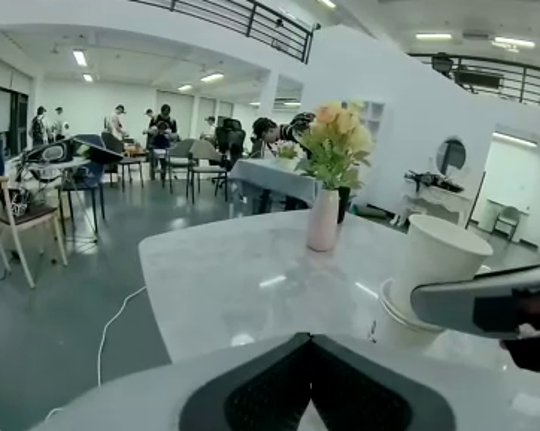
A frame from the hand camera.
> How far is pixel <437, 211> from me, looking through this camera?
Seen from the camera, pixel <437, 211> lies at a depth of 2701 millimeters.
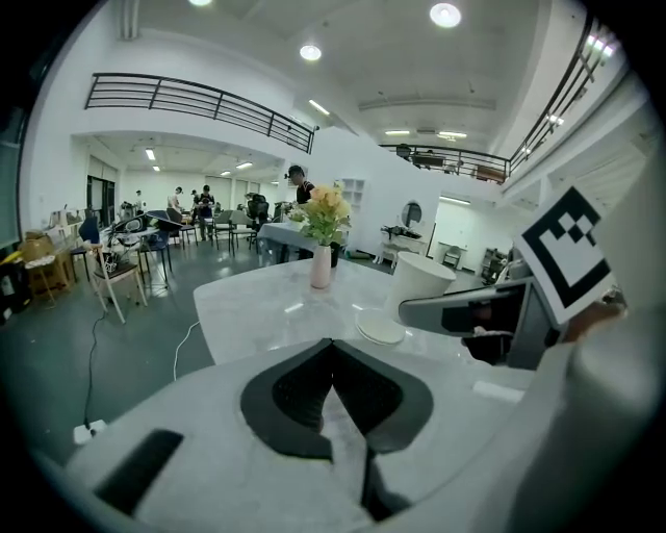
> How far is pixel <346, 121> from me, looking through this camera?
Seen from the camera, pixel <346, 121> lies at a depth of 5249 millimeters.
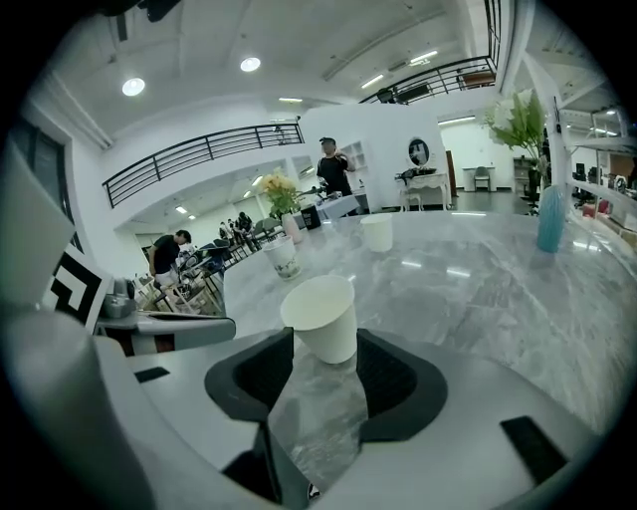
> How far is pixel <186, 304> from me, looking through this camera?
Seen from the camera, pixel <186, 304> lies at a depth of 1299 millimeters.
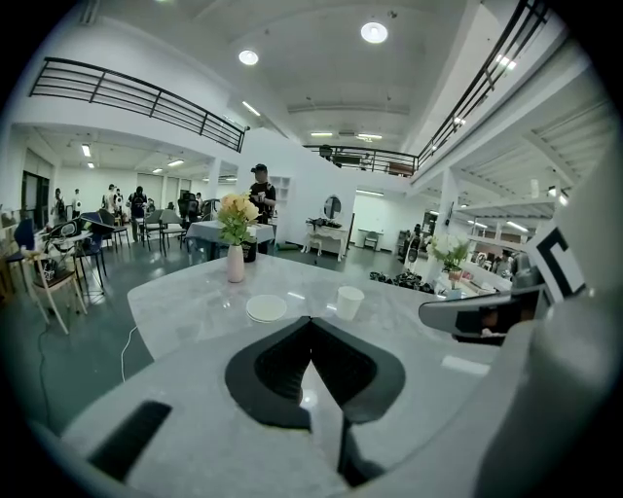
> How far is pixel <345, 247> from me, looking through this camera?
Seen from the camera, pixel <345, 247> lies at a depth of 3612 millimeters.
